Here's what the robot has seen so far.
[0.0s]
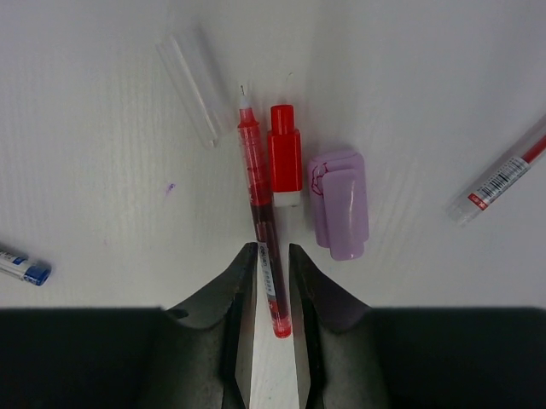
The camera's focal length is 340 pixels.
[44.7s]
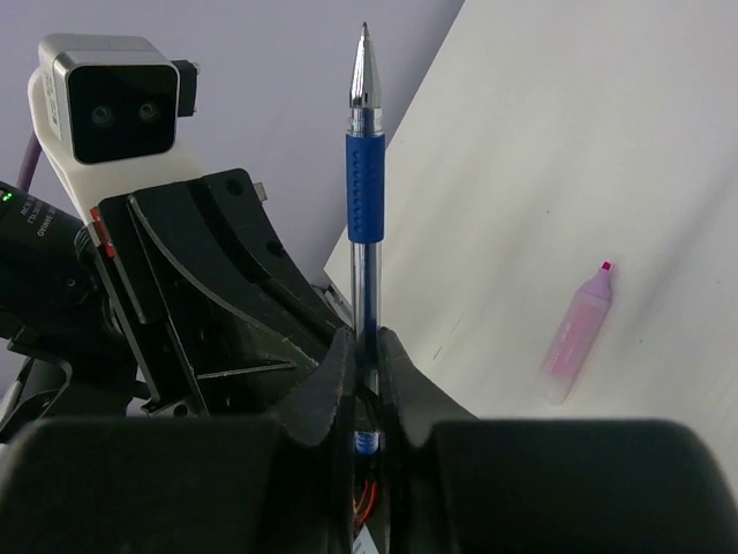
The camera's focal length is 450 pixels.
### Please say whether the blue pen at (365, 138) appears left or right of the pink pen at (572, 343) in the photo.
left

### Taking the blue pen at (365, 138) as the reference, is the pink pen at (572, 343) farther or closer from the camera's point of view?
farther

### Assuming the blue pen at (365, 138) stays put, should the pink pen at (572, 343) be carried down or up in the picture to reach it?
up

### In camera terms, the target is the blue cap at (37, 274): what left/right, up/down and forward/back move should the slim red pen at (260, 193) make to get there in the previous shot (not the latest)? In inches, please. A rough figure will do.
left: 4, down: 1, forward: 1

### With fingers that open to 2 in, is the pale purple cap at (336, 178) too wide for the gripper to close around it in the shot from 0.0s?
no

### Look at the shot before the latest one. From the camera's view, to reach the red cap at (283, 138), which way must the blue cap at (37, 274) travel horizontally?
right

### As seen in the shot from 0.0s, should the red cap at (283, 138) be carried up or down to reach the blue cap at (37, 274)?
down

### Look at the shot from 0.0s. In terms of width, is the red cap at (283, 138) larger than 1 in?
no

